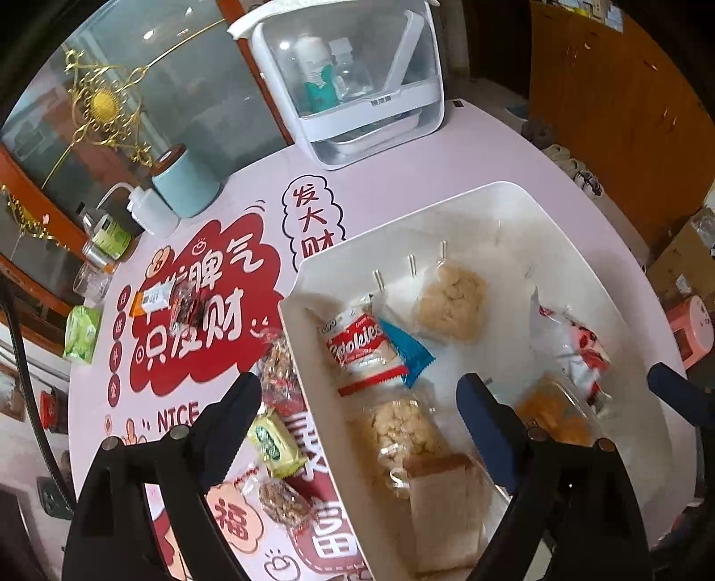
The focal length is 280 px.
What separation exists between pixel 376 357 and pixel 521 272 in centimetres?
18.3

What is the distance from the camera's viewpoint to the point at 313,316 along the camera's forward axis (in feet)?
0.871

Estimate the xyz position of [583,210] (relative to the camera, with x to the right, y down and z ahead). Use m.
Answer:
(0.326, -0.132, 0.274)

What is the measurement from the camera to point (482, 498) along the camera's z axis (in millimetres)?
152

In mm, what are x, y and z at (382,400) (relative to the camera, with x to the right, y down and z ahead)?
(24, 89, 239)

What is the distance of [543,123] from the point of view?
1260mm

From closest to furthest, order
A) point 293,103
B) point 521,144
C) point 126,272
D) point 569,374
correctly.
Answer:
point 569,374
point 293,103
point 521,144
point 126,272

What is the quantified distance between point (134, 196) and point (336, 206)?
410mm

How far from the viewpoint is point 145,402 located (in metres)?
0.305

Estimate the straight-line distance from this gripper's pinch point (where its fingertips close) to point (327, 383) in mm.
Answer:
101

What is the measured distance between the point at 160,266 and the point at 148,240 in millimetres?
145

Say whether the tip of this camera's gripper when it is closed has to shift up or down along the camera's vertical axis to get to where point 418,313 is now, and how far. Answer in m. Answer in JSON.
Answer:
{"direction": "up", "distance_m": 0.025}

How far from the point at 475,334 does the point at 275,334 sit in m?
0.211

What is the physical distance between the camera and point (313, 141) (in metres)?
0.340

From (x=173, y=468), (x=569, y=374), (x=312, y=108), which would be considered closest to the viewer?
(x=173, y=468)

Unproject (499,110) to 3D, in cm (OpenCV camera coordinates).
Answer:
(117.8, -157.8, 160.5)

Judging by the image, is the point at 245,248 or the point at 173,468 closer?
the point at 173,468

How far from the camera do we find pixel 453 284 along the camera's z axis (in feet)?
0.801

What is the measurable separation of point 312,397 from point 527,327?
0.213 metres

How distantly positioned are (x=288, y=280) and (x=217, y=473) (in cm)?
28.0

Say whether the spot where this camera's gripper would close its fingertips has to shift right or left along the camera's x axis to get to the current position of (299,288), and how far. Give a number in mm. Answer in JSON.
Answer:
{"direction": "left", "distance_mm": 50}

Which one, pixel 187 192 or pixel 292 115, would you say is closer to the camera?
pixel 292 115

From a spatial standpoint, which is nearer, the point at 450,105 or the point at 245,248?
the point at 245,248

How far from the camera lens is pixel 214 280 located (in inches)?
14.45

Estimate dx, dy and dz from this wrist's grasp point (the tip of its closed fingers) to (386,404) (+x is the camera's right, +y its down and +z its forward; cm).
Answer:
(2.6, 4.9, 8.5)

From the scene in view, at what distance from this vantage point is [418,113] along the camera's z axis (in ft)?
1.198

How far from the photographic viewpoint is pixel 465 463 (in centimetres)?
16.3
